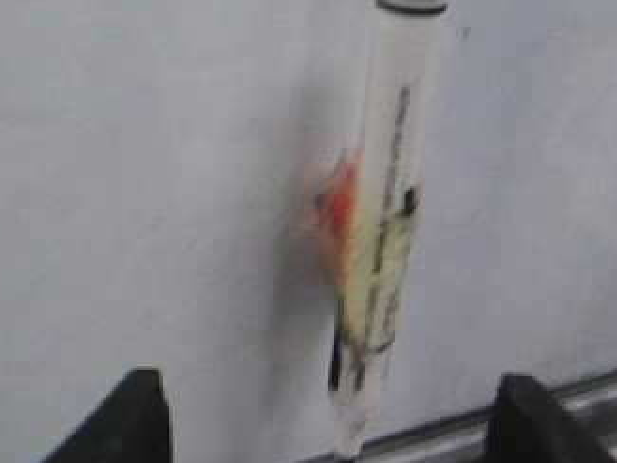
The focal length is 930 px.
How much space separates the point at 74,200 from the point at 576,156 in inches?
5.89

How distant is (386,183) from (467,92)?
45mm

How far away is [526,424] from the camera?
0.327 ft

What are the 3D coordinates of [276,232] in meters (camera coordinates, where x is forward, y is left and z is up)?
(0.228, 0.008, 0.000)

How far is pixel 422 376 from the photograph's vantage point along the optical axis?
28.9 centimetres

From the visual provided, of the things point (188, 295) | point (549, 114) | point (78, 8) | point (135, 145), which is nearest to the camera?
point (78, 8)

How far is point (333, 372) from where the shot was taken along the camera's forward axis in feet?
0.79

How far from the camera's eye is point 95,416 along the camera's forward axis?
0.324ft

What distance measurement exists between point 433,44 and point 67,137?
0.253ft

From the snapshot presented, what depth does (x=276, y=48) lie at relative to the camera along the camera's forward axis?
20.1 centimetres

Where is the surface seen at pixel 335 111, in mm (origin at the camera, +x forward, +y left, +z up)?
(218, -6, 28)

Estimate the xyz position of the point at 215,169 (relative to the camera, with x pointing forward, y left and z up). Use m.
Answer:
(0.209, 0.021, 0.014)

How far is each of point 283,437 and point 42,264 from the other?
9.9 centimetres

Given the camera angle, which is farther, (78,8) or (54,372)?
(54,372)

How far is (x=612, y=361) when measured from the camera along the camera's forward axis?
345 mm

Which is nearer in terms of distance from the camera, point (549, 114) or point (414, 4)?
point (414, 4)

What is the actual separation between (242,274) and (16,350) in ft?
0.18

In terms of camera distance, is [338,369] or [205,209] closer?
[205,209]

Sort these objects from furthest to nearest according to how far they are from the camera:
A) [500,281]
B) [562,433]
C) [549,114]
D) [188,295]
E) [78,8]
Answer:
[500,281] > [549,114] > [188,295] > [78,8] > [562,433]

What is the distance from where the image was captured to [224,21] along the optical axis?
19.1cm

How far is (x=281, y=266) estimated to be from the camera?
0.770 feet

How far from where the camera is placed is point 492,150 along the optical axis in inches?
9.97

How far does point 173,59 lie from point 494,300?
0.14 m
